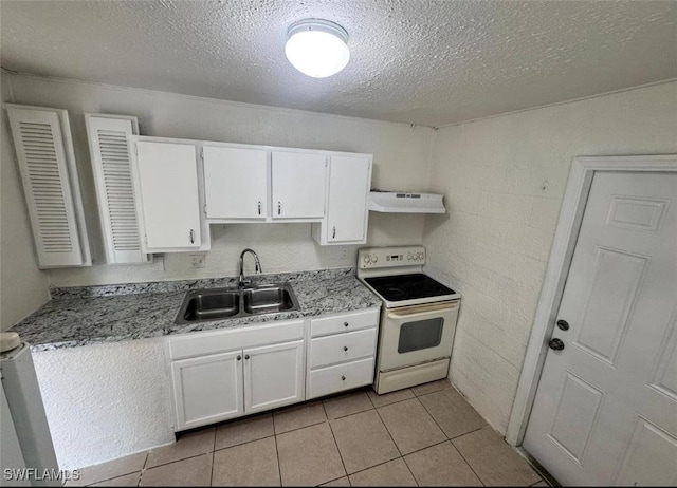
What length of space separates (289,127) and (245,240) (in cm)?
100

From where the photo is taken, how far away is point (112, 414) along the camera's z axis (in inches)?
63.1

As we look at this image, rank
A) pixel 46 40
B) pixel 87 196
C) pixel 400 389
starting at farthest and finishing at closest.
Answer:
pixel 400 389 > pixel 87 196 > pixel 46 40

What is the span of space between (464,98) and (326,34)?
1148 millimetres

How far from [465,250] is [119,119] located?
2.68 metres

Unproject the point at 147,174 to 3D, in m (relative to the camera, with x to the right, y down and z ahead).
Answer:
(-1.19, -0.43, 1.71)

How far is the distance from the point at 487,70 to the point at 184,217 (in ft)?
6.32

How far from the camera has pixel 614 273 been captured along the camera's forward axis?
1.45m

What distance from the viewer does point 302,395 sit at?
210cm

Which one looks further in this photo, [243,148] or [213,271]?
[213,271]

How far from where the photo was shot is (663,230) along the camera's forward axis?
1274 millimetres

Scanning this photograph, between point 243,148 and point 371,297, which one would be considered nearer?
point 243,148

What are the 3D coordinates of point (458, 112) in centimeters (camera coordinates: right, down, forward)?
(90, -99, 206)

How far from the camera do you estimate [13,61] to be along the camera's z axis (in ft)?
4.72

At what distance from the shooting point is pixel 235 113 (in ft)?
6.83

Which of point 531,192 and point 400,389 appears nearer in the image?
point 531,192

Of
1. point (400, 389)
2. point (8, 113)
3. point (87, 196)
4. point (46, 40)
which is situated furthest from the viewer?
point (400, 389)

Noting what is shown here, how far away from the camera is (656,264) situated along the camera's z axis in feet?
4.25

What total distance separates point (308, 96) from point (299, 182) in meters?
0.57

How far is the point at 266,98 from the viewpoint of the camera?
6.36ft

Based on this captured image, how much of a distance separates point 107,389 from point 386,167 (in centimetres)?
259

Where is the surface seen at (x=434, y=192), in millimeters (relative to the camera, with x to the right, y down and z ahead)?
(951, -510, 2727)

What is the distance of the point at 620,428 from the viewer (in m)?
1.44
